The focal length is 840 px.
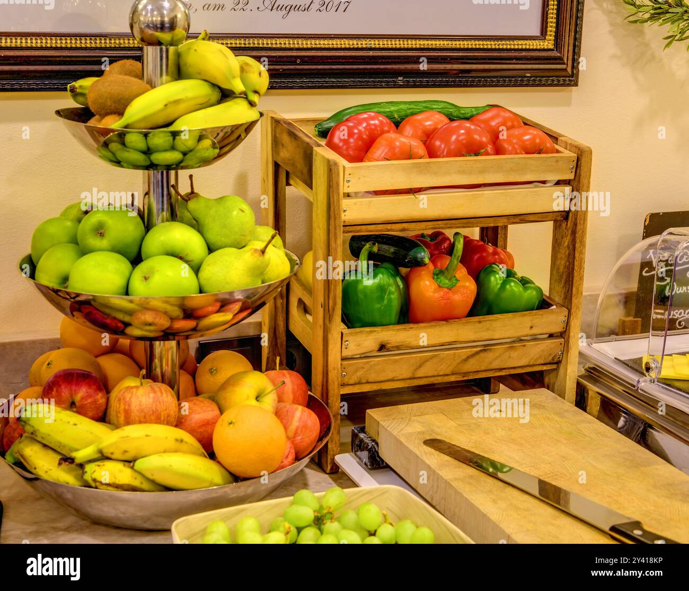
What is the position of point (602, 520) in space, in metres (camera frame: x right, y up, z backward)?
(0.29, -0.26, -0.95)

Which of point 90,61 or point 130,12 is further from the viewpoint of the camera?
point 90,61

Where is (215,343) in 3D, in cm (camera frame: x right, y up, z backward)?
(-24, -9, -154)

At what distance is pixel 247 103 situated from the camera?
1.04m

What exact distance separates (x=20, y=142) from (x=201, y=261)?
0.53 meters

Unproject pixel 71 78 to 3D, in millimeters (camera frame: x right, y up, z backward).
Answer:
(-438, 349, -1343)

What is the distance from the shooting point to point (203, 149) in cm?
99

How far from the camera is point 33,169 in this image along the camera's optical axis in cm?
139

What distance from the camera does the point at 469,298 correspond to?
4.33 feet

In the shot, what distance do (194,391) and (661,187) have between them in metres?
1.14

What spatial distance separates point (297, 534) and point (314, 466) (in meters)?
0.36

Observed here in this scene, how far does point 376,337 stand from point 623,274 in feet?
1.68

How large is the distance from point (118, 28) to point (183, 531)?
84cm

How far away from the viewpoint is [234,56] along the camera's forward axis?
1.04 meters

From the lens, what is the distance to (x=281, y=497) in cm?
110

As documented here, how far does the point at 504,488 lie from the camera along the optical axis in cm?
104

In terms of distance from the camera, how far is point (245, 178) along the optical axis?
1.53 meters

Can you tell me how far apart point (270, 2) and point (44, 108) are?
41 cm

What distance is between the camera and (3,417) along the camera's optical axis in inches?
45.6
